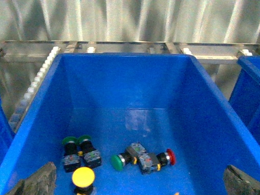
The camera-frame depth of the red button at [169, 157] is 0.455 m.
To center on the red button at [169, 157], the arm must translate right.
